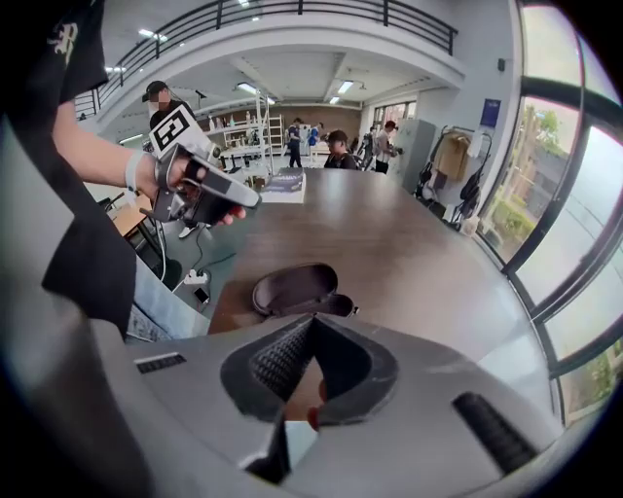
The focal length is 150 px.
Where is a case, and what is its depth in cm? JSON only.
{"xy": [297, 290], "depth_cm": 29.3}
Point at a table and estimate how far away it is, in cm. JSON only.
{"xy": [341, 224], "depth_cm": 49.0}
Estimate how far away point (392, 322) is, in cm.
25.4
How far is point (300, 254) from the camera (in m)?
0.381
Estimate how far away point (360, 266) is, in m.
0.357
